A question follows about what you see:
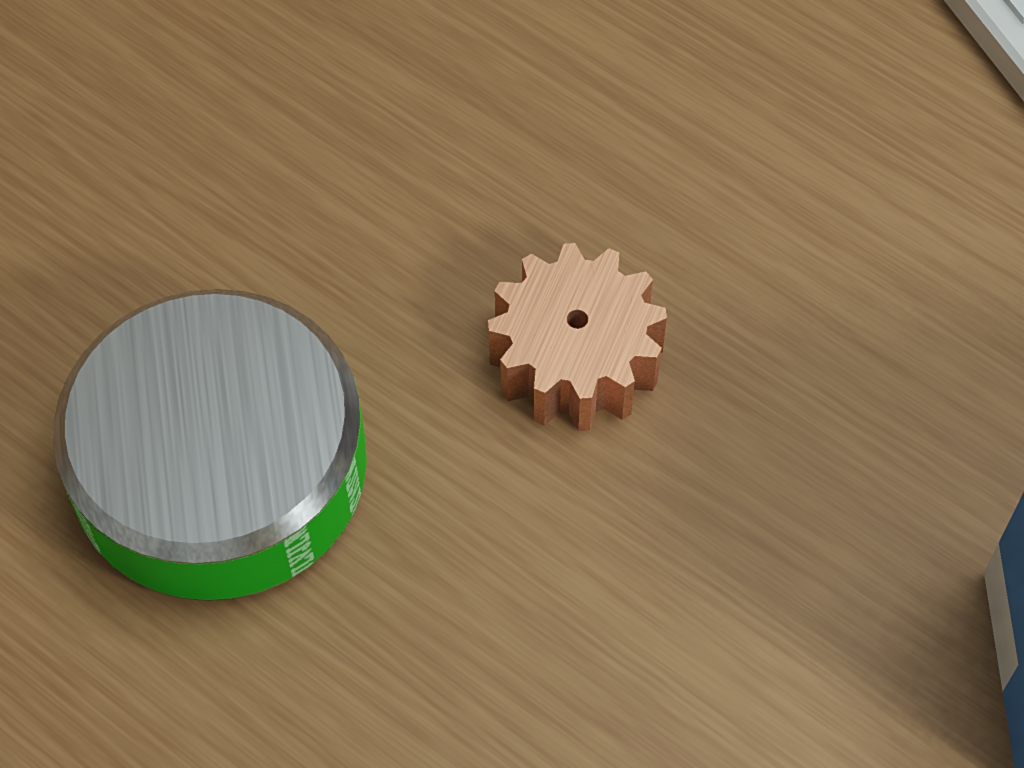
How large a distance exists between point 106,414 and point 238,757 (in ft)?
0.33

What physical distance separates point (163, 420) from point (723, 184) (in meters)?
0.19

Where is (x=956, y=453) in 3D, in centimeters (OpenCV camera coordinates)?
(12.9, 2.0, 61.2)

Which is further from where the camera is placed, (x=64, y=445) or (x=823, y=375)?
(x=823, y=375)

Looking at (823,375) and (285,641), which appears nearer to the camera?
(285,641)

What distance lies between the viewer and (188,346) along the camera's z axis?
590 millimetres

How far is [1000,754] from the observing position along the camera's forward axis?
0.57 metres

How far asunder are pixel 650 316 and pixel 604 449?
0.04m

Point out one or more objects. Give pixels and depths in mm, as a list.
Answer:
- gear [576, 336]: 607 mm

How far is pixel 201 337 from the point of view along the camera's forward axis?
23.27 inches

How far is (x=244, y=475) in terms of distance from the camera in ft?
1.87

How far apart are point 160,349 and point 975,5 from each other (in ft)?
0.93

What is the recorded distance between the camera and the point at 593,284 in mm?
615

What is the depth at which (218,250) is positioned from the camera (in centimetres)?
64.6

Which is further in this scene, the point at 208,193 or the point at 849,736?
the point at 208,193

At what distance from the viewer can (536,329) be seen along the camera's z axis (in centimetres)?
60.8

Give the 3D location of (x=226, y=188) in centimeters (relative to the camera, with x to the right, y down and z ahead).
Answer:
(-8.9, -6.1, 65.6)

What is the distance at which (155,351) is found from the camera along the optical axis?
58.9 cm
